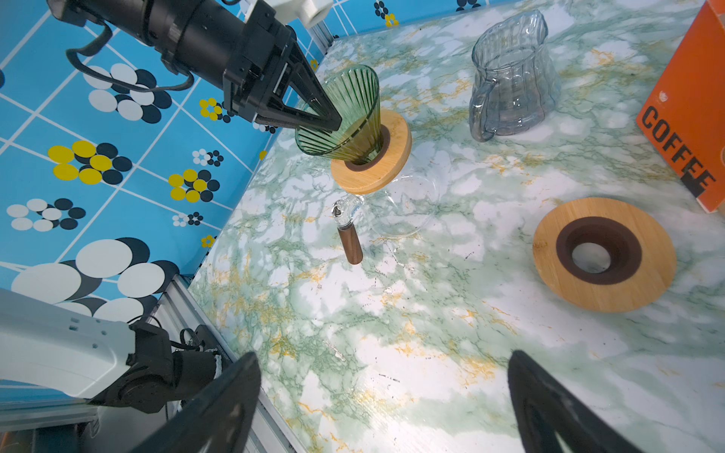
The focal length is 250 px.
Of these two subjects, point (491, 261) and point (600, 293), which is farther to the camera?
point (491, 261)

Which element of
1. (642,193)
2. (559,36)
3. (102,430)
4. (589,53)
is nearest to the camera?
(642,193)

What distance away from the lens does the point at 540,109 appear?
30.2 cm

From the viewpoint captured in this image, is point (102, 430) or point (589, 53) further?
point (102, 430)

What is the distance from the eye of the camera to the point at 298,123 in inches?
9.66

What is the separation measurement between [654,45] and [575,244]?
0.259 m

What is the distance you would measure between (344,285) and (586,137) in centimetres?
35.5

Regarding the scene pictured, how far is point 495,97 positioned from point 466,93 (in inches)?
4.87

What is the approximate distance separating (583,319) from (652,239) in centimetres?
8.5

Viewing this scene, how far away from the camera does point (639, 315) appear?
0.713 feet

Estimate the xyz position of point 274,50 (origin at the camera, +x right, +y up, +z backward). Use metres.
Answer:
(-0.092, 0.133, -0.212)

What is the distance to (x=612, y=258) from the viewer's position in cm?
23.9

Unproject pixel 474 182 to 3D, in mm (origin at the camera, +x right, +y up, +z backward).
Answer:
(122, 47, -341)

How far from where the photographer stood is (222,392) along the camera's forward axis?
2.81 inches

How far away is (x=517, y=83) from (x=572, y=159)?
0.342ft

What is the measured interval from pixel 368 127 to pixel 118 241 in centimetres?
63.2

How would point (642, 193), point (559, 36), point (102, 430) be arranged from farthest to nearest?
1. point (102, 430)
2. point (559, 36)
3. point (642, 193)

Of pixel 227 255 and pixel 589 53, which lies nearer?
pixel 589 53

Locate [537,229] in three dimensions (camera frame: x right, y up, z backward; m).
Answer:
(0.170, -0.010, -0.282)

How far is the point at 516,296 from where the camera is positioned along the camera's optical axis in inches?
10.50

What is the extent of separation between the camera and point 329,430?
303mm

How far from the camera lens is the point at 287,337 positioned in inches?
15.20

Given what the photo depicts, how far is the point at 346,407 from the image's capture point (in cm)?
30.4
